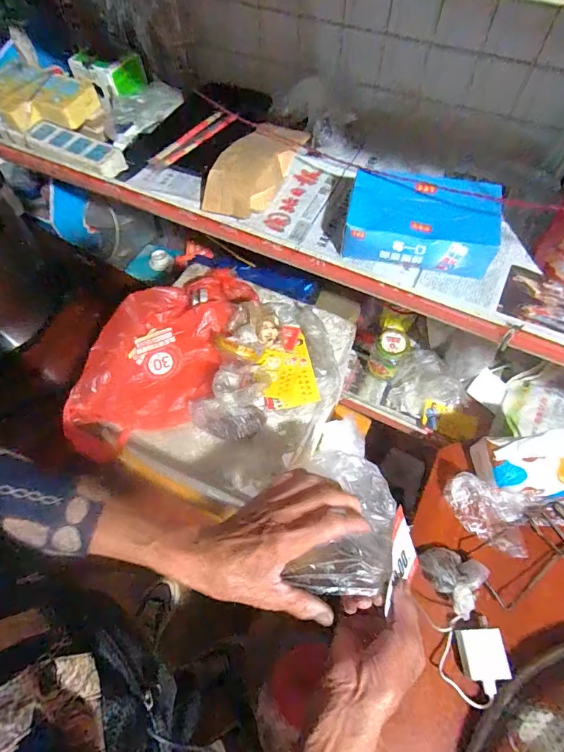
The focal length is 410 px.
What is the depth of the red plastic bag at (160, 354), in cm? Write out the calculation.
Endpoints: (200, 277), (109, 460)
Physical size: about 27.9 cm
Size in the image = sqrt((200 - 109)^2 + (460 - 277)^2) = 204 px
Depth = focal length * physical size / size in the image = 410 * 27.9 / 204 = 56.1 cm
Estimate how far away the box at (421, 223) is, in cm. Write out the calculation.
Endpoints: (346, 211), (501, 236)
Physical size: about 21.0 cm
Size in the image = sqrt((501 - 346)^2 + (236 - 211)^2) = 157 px
Depth = focal length * physical size / size in the image = 410 * 21.0 / 157 = 54.8 cm
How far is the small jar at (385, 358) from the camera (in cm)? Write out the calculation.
Endpoints: (400, 331), (373, 377)
Physical size: about 10.6 cm
Size in the image = sqrt((400 - 373)^2 + (377 - 331)^2) = 53 px
Depth = focal length * physical size / size in the image = 410 * 10.6 / 53 = 82.0 cm
